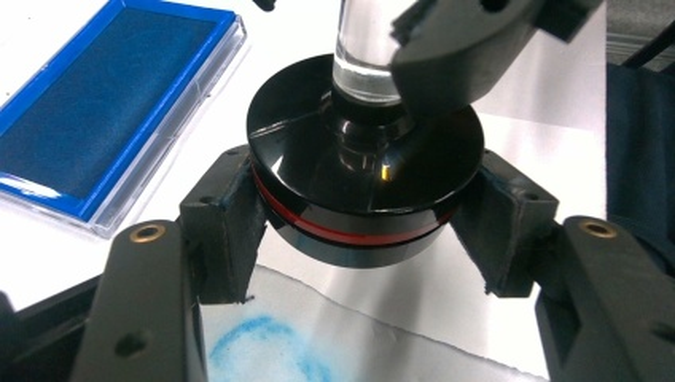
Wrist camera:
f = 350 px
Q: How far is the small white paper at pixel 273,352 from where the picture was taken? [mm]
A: The depth is 125 millimeters.
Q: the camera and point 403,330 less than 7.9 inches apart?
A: yes
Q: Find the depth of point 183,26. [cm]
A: I'd estimate 19.5 centimeters.
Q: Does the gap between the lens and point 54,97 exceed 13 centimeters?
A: yes
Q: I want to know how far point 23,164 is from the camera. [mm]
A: 158 millimeters, roughly.
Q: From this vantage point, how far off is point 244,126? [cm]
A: Depth: 17.5 centimeters.
